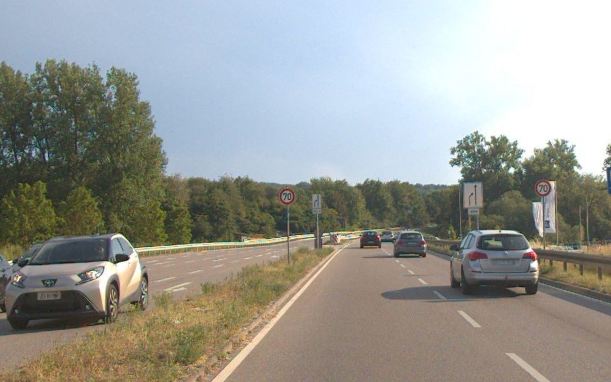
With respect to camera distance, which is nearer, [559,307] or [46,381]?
[46,381]

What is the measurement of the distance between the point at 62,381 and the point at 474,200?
2034 inches

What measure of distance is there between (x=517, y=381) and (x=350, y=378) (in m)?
1.73

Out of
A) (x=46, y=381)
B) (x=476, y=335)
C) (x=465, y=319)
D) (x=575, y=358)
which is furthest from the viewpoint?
(x=465, y=319)

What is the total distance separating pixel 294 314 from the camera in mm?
16873

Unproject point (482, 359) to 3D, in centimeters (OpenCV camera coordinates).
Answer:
(214, 194, 1081)

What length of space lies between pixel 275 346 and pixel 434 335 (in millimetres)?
2546

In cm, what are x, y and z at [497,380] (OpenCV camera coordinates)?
(198, 187, 922)

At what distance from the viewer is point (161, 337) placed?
37.7 ft

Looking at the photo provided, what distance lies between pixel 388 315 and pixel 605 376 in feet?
24.4

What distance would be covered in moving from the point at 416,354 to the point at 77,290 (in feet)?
22.1

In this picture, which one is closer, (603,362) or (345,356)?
(603,362)

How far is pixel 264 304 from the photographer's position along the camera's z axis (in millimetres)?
16288

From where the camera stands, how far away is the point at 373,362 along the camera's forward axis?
34.6 ft

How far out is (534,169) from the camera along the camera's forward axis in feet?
107

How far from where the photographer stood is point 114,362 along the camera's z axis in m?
9.82

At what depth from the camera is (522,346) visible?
11.9m

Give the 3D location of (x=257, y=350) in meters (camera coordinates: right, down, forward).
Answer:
(-0.62, 1.97, 11.80)

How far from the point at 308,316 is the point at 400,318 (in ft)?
5.40

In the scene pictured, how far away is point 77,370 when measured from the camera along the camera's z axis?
30.5 feet

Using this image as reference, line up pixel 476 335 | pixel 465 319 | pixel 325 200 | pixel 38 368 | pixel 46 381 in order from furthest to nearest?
pixel 325 200
pixel 465 319
pixel 476 335
pixel 38 368
pixel 46 381

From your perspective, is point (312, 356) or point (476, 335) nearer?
point (312, 356)

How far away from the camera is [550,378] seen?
9264mm
